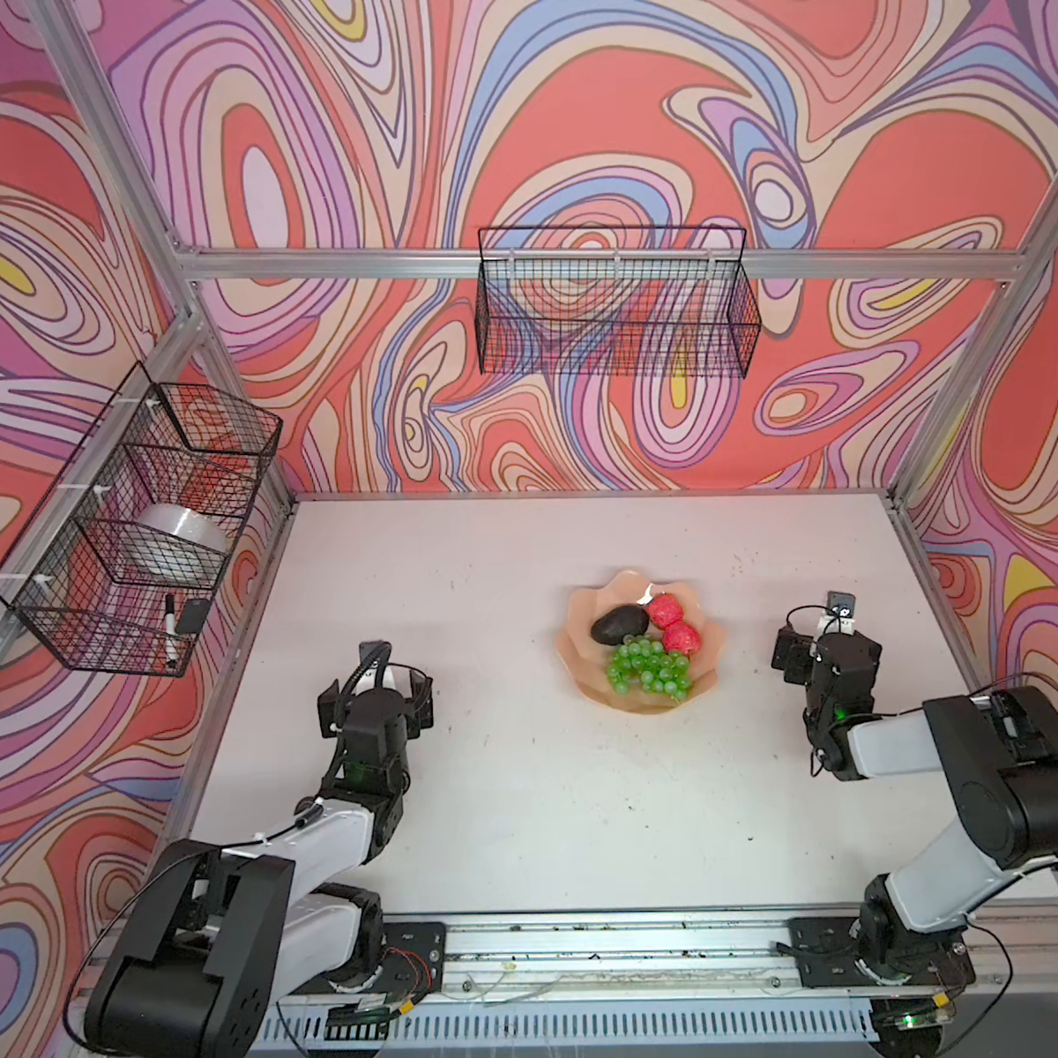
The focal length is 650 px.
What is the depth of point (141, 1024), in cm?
40.2
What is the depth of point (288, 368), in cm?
106.2
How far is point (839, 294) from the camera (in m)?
0.992
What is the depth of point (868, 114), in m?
0.815
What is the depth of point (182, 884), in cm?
44.2
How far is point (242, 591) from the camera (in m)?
1.127
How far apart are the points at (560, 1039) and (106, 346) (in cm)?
96.7
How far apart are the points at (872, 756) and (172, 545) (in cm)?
78.9
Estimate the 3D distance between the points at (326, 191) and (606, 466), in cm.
62.8
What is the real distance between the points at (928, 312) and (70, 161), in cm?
117.4
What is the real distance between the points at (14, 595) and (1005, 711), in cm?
90.7
